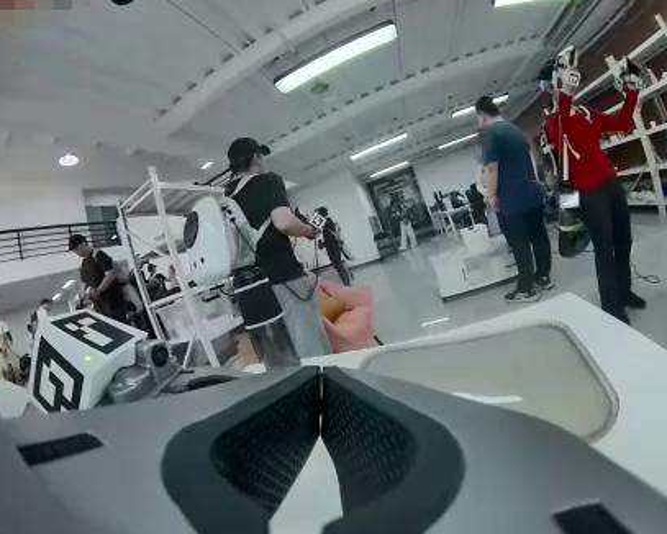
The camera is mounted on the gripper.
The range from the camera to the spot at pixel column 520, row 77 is 3.5 m.
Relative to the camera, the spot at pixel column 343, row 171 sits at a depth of 4.8 m.
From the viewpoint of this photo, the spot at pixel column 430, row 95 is 3.7 m away.
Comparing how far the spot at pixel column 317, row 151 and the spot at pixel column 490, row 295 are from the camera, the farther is the spot at pixel column 317, row 151.
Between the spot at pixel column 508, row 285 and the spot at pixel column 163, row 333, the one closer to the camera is the spot at pixel column 163, row 333.
